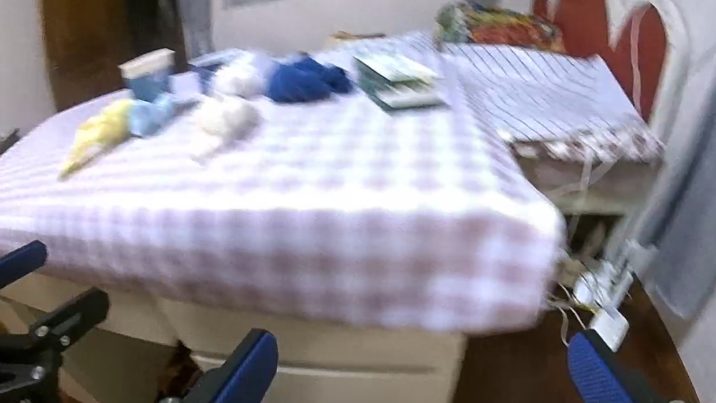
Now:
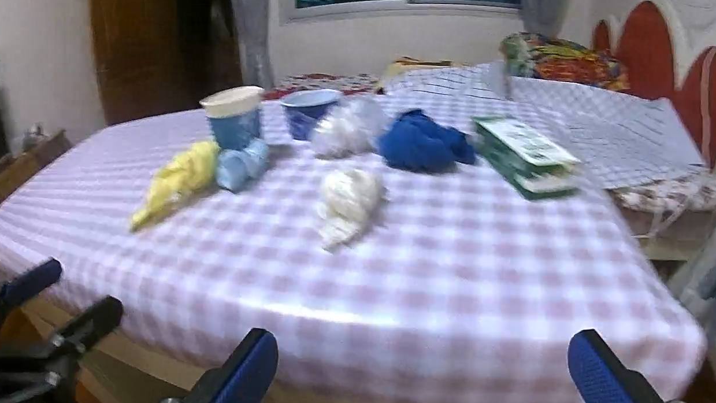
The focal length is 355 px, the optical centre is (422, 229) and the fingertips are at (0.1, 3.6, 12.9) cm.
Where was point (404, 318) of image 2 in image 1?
[241, 202]
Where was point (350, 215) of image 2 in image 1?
[216, 132]
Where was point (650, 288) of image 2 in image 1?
[500, 174]
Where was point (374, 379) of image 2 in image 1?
[218, 263]
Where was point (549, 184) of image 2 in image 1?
[407, 97]
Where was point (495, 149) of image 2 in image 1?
[367, 78]
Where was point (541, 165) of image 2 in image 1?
[398, 81]
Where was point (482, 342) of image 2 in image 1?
[300, 215]
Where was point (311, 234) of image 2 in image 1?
[189, 154]
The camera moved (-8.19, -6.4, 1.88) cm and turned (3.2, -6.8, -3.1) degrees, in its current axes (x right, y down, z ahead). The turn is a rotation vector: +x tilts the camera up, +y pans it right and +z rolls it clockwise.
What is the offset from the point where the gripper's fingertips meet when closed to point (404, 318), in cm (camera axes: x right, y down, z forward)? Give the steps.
In image 1: (241, 202)
Lens distortion: too large to triangulate
Estimated depth: about 19.5 cm
Right of the camera = (x - centre x) * depth / focal length = (404 - 422) * 19.5 / 355 = -1.0 cm
Down from the camera = (y - centre y) * depth / focal length = (318 - 229) * 19.5 / 355 = 4.9 cm
From the fingertips = (right, down, depth) - fingertips = (-1.0, 4.9, 19.5) - (0.1, 3.6, 12.9) = (-1.1, 1.3, 6.6) cm
Between the fingers? no
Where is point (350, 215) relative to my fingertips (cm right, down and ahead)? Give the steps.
In image 1: (216, 132)
Lens distortion: too large to triangulate
Estimated depth: about 25.2 cm
Right of the camera = (x - centre x) * depth / focal length = (350 - 422) * 25.2 / 355 = -5.1 cm
Down from the camera = (y - centre y) * depth / focal length = (215 - 229) * 25.2 / 355 = -1.0 cm
From the fingertips = (right, down, depth) - fingertips = (-5.1, -1.0, 25.2) - (0.1, 3.6, 12.9) = (-5.2, -4.6, 12.3) cm
Between the fingers? no
